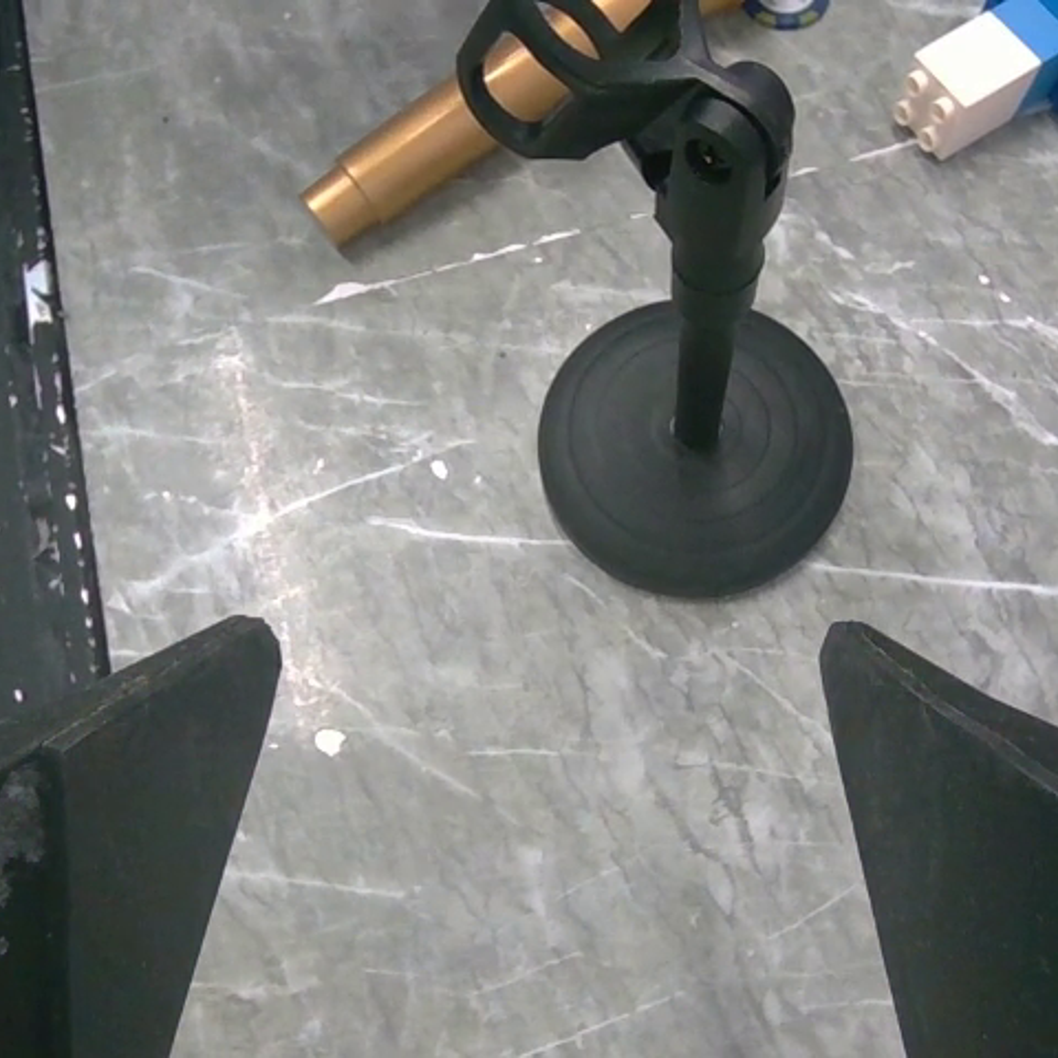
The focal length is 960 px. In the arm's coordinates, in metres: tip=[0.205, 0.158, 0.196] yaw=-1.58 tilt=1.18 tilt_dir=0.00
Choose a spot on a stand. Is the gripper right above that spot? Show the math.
Stand: at (693, 417)
Going straight down, the gripper lands at: (584, 748)
Error right in the image: about 0.039 m
Error up in the image: about 0.104 m
Image right, in the arm's axes = (cos(yaw), sin(yaw)) = (cos(-1.58), sin(-1.58)) = (-0.009, -1.000)
Image up, in the arm's axes = (-sin(yaw), cos(yaw)) = (1.000, -0.009)
Move = error right * image right + error up * image up = 0.039 * (-0.009, -1.000) + 0.104 * (1.000, -0.009) = (0.104, -0.040) m
New position = tip + move = (0.205, 0.158) + (0.104, -0.040) = (0.309, 0.118) m
Length of the move = sqrt(0.104^2 + (-0.040)^2) = 0.111 m
Lined up (within 0.02 m)? 0.111 >= 0.02, so no
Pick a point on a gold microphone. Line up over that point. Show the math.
Gold microphone: at (426, 144)
Going straight down, the gripper lands at: (584, 748)
Error right in the image: about -0.060 m
Error up in the image: about 0.230 m
Image right, in the arm's axes = (cos(yaw), sin(yaw)) = (cos(-1.58), sin(-1.58)) = (-0.009, -1.000)
Image up, in the arm's axes = (-sin(yaw), cos(yaw)) = (1.000, -0.009)
Move = error right * image right + error up * image up = -0.060 * (-0.009, -1.000) + 0.230 * (1.000, -0.009) = (0.231, 0.058) m
New position = tip + move = (0.205, 0.158) + (0.231, 0.058) = (0.436, 0.216) m
Length of the move = sqrt(0.231^2 + 0.058^2) = 0.238 m
Lined up before the move (within 0.02 m)? 0.238 >= 0.02, so no
